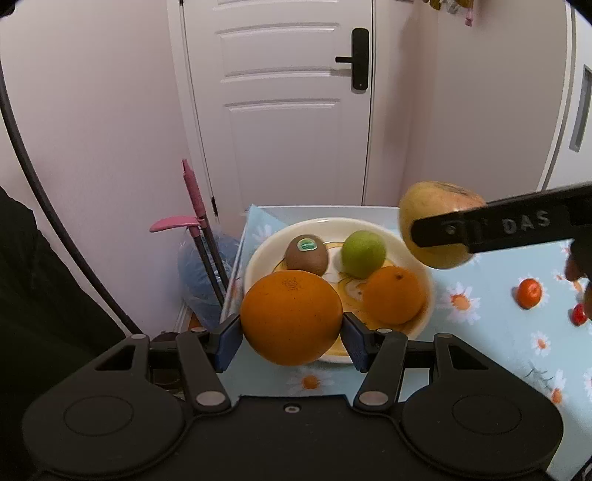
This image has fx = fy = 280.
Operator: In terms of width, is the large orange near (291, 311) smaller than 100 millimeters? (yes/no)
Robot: yes
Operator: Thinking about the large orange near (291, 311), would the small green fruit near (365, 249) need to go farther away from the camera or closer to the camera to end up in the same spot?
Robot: closer
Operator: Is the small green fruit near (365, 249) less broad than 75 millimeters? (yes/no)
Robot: yes
